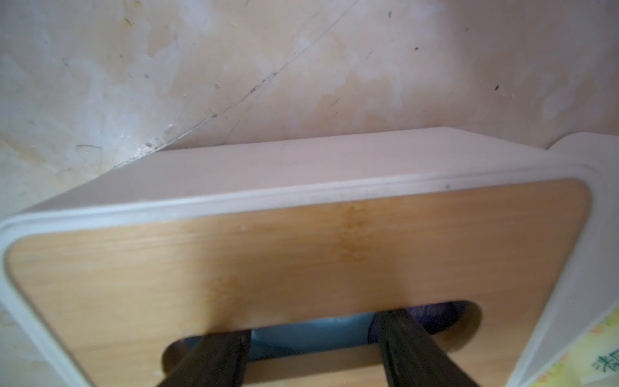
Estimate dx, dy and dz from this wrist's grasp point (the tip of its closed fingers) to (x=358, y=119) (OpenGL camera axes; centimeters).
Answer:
(2.3, 8.4, -1.4)

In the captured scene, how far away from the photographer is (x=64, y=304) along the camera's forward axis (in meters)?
0.061

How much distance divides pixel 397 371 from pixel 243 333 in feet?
0.190

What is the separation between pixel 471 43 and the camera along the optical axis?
101 mm

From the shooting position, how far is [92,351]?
6.8 centimetres

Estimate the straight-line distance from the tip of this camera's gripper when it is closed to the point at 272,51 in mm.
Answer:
109

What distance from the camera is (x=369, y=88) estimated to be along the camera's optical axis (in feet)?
0.343

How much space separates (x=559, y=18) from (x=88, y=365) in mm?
230

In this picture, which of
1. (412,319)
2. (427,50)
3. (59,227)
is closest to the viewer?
(59,227)

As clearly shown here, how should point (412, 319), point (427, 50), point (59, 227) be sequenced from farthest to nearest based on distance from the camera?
point (427, 50) → point (412, 319) → point (59, 227)

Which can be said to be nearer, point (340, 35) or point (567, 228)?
point (567, 228)

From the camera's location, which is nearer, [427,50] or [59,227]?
[59,227]

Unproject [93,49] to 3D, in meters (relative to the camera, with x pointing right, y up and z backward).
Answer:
(-0.091, 0.055, -0.090)

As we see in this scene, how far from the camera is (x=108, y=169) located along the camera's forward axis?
4.25 inches

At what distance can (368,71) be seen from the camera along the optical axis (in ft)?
0.334

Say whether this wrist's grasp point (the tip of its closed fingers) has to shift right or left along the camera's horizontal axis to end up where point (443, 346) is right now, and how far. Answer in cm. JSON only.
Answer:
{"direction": "right", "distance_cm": 5.2}

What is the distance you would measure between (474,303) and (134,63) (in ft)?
0.536

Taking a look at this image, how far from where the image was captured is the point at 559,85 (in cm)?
11.2

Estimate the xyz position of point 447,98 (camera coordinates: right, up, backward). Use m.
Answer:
(0.068, 0.043, -0.109)

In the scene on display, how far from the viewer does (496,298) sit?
2.96 inches

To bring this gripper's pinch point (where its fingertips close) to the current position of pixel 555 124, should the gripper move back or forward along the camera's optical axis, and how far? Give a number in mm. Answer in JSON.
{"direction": "forward", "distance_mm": 24}

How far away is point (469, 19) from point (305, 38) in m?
0.074

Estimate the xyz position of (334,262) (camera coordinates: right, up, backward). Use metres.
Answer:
(0.007, -0.020, -0.064)

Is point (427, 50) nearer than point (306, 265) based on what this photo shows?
No

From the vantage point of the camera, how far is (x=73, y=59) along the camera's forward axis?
9.0 centimetres

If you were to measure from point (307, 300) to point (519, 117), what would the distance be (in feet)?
0.462
